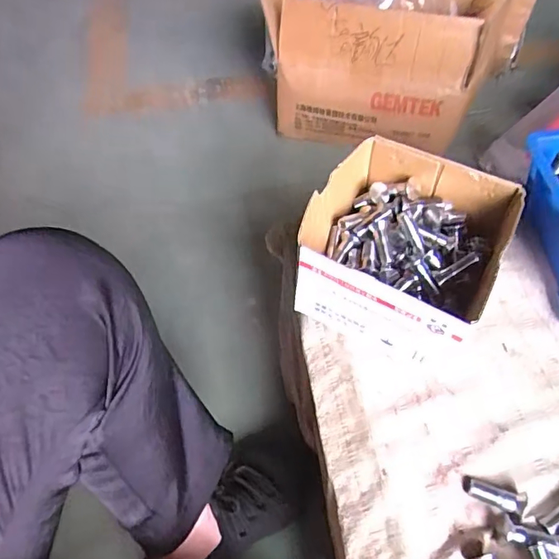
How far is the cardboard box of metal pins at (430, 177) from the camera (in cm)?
40.3
